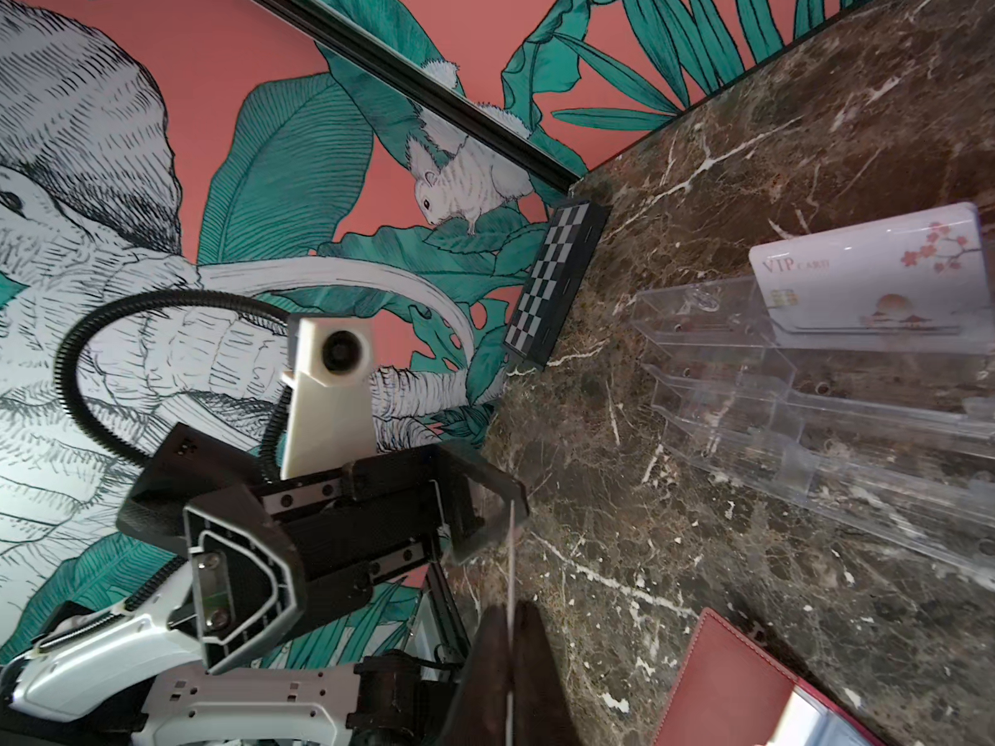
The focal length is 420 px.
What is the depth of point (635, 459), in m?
0.409
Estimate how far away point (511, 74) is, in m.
0.614
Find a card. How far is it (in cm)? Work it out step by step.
Pixel: (885, 275)
Endpoints: (861, 224), (883, 330)
Span in pixels = √((883 − 861)² + (330 − 224)²) = 108 px
Real span ≈ 4.6 cm
Depth = focal length × real span / span in pixels = 420 × 4.6 / 108 = 17.9 cm
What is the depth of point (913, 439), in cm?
22.5
